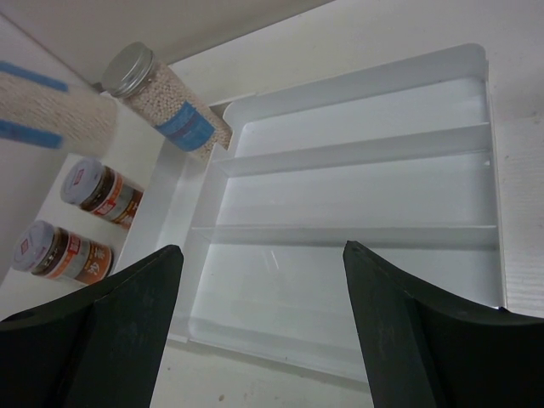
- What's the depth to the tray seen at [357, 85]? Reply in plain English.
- Roughly 33.2 centimeters.
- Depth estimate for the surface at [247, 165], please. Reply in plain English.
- It's roughly 36.8 centimeters from the lens.
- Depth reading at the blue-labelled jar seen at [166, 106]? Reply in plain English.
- That's 33.4 centimeters.
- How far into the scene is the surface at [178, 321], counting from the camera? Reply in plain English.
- Somewhere near 32.3 centimeters.
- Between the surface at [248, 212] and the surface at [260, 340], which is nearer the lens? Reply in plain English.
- It's the surface at [260, 340].
